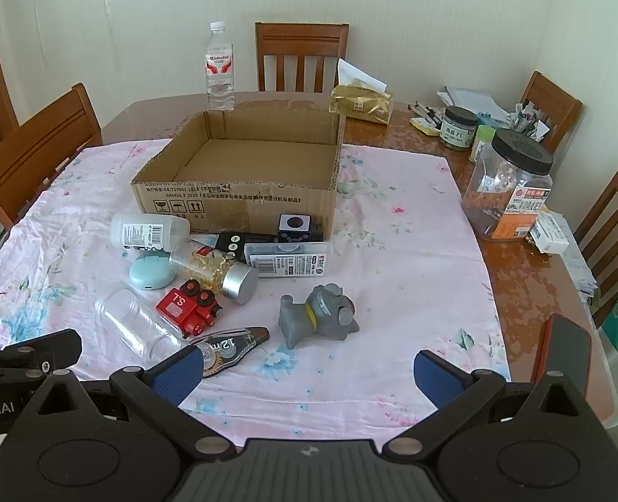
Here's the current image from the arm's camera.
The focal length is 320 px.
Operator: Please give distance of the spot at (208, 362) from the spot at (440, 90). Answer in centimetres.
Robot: 152.5cm
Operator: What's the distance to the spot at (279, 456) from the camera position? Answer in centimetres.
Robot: 5.1cm
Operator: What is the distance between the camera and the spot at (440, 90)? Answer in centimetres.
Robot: 131.6cm
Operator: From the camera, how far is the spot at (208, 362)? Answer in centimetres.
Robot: 27.4cm
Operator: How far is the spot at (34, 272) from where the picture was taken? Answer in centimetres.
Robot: 34.5cm
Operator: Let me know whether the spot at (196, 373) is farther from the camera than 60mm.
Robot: Yes
